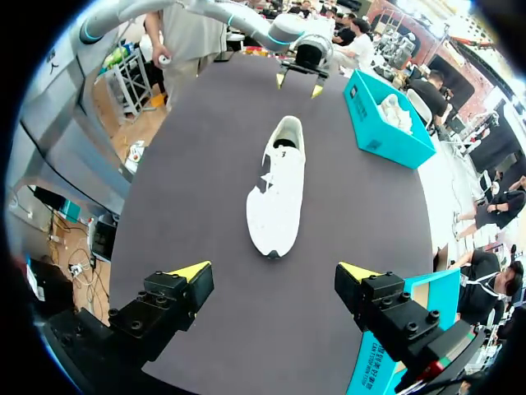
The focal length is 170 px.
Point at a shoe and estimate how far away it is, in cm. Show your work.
Location: (274, 199)
Edges: (257, 184), (302, 189)
Size in pixels = √((302 - 257)² + (189 - 184)²) = 45 px
Actual size ≈ 9.0 cm
Distance from the camera = focal length · actual size / size in pixels = 170 · 9.0 / 45 = 34.0 cm
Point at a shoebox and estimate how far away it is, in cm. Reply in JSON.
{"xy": [380, 139], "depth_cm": 43.7}
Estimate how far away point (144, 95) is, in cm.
134.4
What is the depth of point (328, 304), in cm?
32.0
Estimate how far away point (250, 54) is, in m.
0.676
